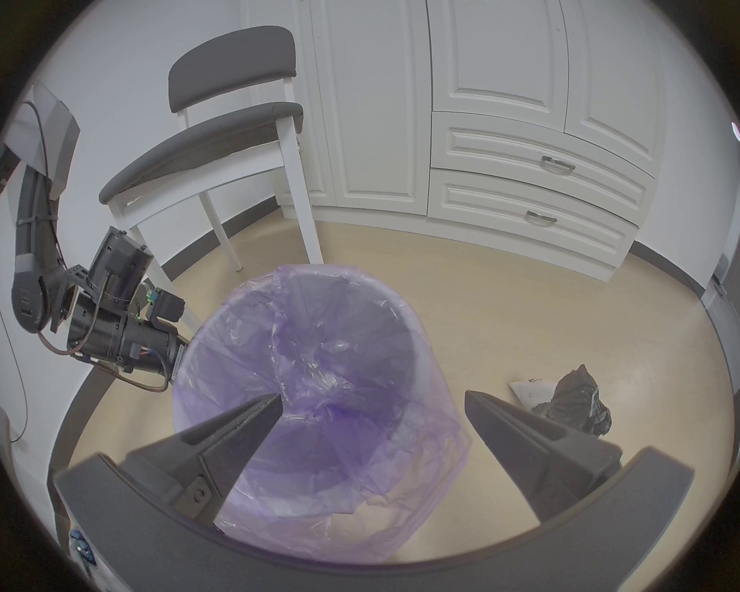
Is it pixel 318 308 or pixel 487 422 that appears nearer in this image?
pixel 487 422

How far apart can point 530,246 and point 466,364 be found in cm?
55.2

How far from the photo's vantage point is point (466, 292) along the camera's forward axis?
0.525 meters

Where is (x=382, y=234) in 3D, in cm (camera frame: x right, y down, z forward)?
(5.2, -25.6, 80.3)

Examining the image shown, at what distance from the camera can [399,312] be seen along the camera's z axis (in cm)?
17.4

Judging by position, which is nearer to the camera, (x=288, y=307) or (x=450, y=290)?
(x=288, y=307)

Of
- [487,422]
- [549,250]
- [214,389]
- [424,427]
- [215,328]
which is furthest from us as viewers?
[549,250]

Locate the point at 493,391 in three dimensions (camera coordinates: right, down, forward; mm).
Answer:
(238, 181, 325)

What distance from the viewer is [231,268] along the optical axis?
2.358 feet

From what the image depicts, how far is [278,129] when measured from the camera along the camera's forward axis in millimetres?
213

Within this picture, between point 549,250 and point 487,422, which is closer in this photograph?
point 487,422

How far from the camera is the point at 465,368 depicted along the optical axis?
0.367m

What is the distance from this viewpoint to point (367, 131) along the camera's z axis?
576 millimetres

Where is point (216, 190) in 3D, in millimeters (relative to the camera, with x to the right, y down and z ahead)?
(-800, -552, 811)

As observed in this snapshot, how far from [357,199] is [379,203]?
0.095m

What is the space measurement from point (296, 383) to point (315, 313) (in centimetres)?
9.4

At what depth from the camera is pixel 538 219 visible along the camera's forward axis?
1.697 feet

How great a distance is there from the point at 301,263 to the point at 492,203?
2.281 ft

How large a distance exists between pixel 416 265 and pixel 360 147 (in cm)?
48.1

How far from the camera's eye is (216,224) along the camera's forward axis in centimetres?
55.8

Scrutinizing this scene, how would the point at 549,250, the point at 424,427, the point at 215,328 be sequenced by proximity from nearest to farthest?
1. the point at 424,427
2. the point at 215,328
3. the point at 549,250

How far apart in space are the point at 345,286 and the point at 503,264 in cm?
63.3

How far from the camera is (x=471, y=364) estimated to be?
0.371 meters
